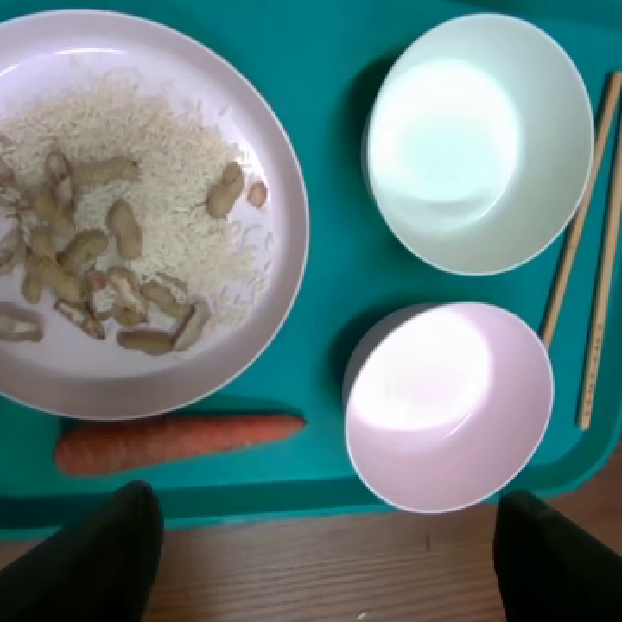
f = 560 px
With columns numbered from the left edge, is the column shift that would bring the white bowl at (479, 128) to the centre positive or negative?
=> negative
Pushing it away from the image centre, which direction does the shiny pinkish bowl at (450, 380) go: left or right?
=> right
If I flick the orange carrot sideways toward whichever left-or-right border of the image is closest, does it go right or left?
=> left
